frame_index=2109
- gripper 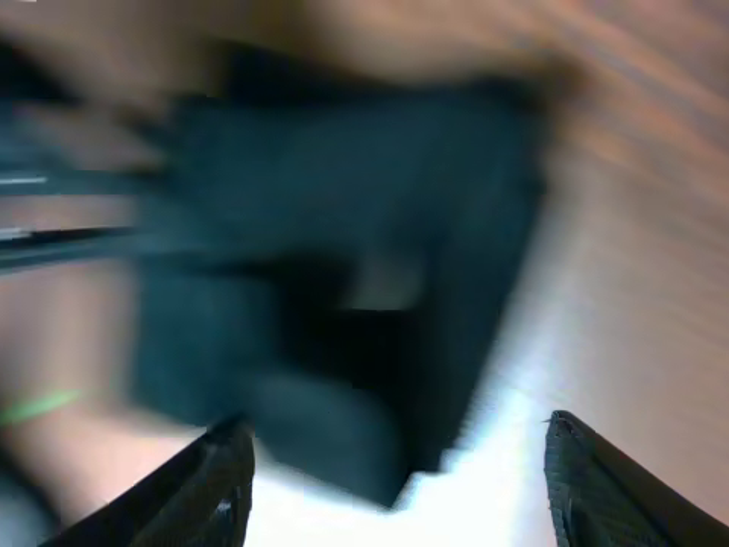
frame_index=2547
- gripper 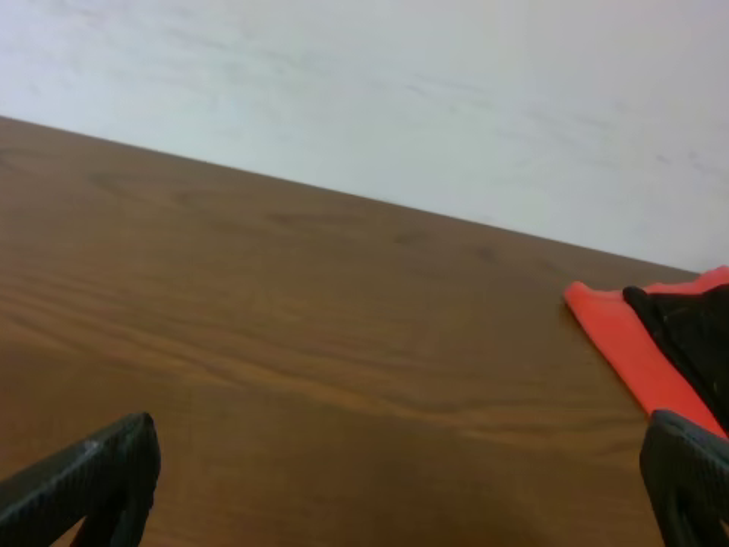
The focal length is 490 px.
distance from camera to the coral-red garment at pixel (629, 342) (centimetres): 43.5
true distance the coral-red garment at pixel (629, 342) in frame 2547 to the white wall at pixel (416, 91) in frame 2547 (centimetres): 34.3
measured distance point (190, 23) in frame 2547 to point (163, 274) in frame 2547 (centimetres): 30.7
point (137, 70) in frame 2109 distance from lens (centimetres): 28.0
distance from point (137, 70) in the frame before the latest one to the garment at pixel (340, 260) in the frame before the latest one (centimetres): 16.6
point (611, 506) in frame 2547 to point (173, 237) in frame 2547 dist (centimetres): 40.2
